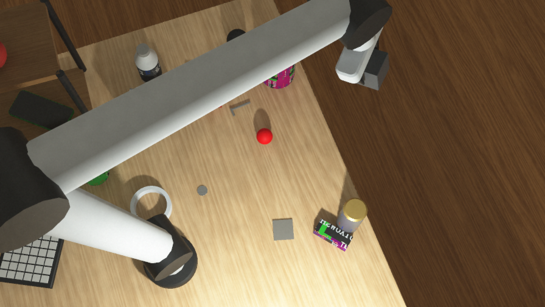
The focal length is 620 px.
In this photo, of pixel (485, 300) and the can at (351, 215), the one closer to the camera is the can at (351, 215).
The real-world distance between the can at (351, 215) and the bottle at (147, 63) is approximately 60 centimeters.
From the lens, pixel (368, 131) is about 250 centimeters away.
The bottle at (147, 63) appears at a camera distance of 147 centimeters.
